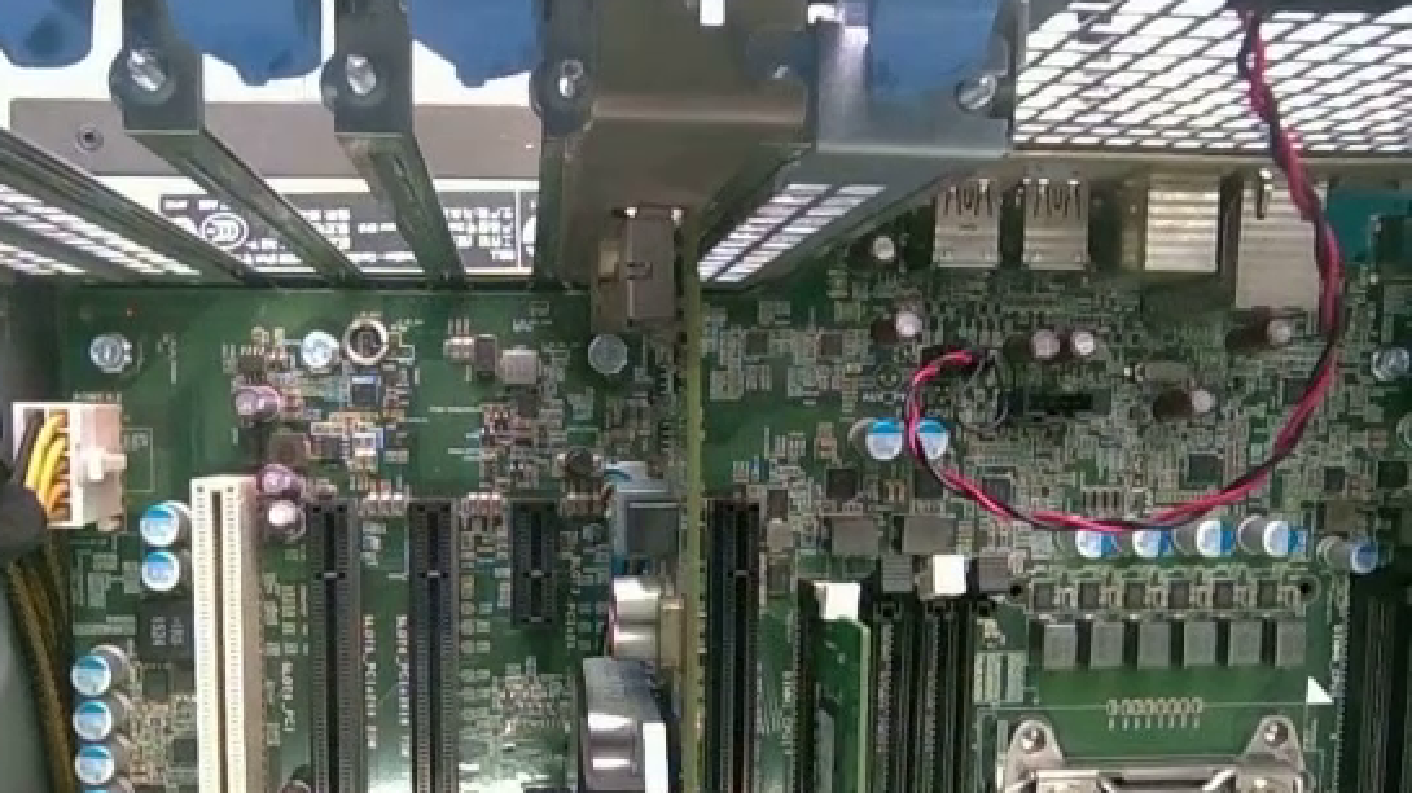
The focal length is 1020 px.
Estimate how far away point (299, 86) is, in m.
0.099
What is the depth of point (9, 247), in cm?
16.0
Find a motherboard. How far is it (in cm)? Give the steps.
Location: (1076, 729)
Edges: (76, 620), (1358, 620)
Apparent size = 1358 - 76 = 1282 px
Actual size: about 27.6 cm
Distance = focal length * actual size / apparent size = 1020 * 27.6 / 1282 = 22.0 cm
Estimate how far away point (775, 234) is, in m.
0.148
